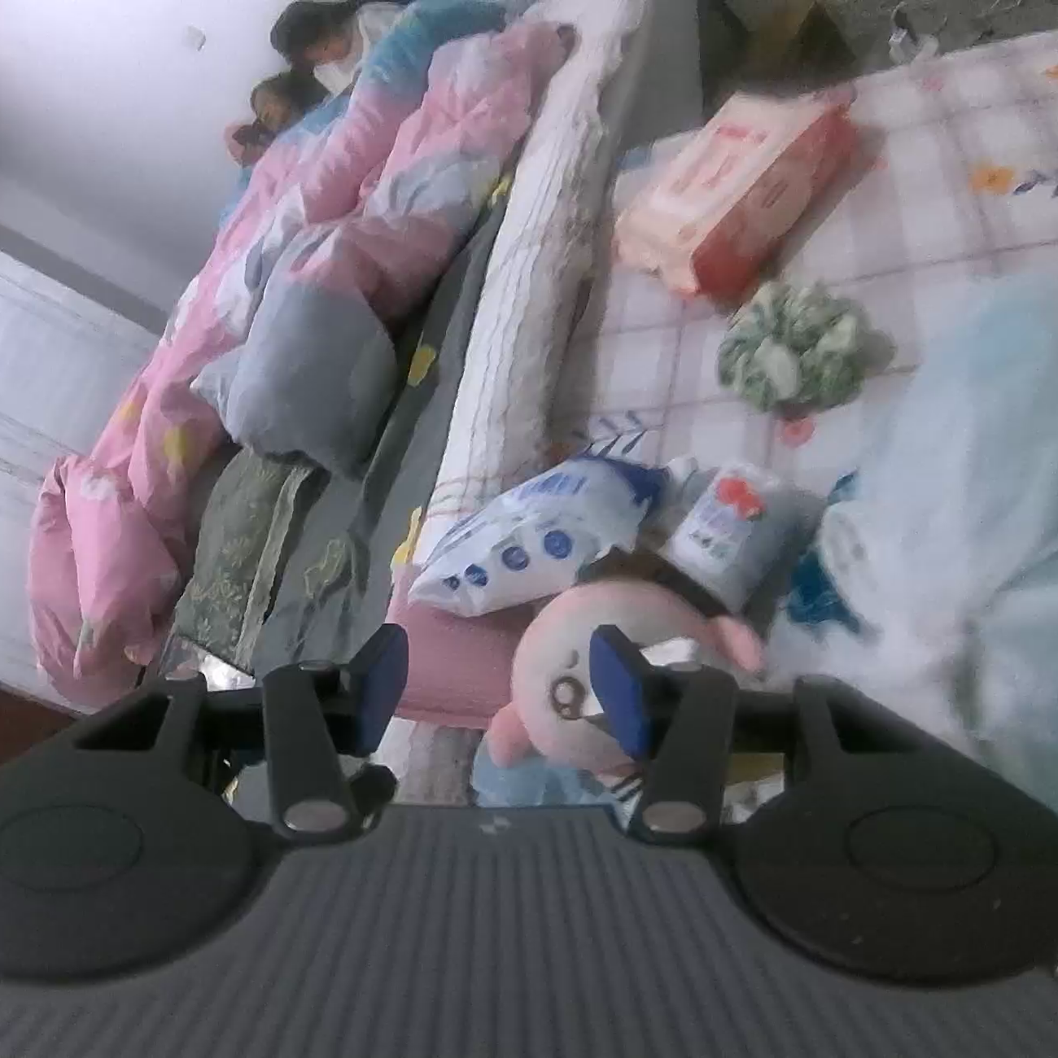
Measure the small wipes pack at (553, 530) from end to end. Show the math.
Physical span: about 16.4 cm
Opposite edges: (417, 601), (665, 473)
Span in pixels = sqrt((665 - 417)^2 + (601 - 473)^2) = 279 px
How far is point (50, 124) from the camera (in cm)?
229.9
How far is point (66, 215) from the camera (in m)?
2.98
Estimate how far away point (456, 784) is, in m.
0.35
